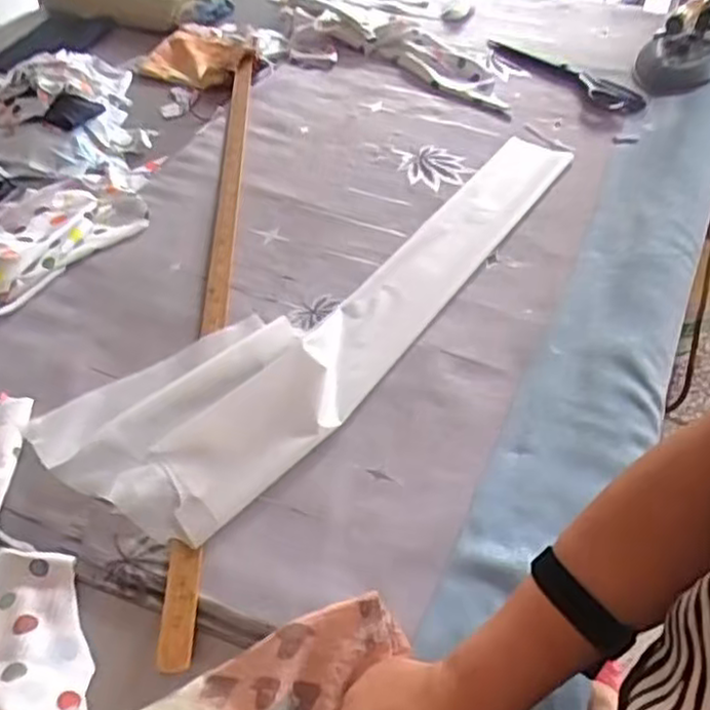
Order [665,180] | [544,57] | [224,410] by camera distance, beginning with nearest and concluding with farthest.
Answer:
[224,410] → [665,180] → [544,57]

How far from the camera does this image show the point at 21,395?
2.373 ft

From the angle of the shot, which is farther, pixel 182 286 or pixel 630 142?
pixel 630 142

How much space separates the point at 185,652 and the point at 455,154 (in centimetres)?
77.6

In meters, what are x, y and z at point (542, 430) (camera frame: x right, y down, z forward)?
(0.181, 0.073, 0.699)

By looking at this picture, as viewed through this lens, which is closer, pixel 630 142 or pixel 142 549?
pixel 142 549

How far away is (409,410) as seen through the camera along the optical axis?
0.709 m

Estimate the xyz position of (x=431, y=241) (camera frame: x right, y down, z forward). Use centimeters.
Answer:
(9.6, -14.2, 90.2)

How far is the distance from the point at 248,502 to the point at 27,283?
384mm

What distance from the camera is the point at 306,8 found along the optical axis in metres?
1.379

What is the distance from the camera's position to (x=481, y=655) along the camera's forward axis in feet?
1.471

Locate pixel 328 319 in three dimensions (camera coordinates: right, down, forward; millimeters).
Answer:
(-29, -39, 789)

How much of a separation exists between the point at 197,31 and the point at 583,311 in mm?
905

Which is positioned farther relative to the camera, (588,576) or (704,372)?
(704,372)

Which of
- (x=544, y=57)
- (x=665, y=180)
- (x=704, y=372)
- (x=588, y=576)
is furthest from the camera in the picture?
(x=704, y=372)

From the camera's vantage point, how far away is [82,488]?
638 millimetres

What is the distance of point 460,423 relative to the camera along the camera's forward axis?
70.7cm

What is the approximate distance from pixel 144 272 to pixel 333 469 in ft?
1.158

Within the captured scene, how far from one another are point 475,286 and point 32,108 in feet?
2.227

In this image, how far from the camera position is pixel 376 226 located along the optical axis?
92.9 cm

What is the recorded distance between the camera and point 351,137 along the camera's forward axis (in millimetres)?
1079

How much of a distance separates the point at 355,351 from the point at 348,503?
0.185 meters

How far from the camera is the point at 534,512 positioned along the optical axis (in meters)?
0.634
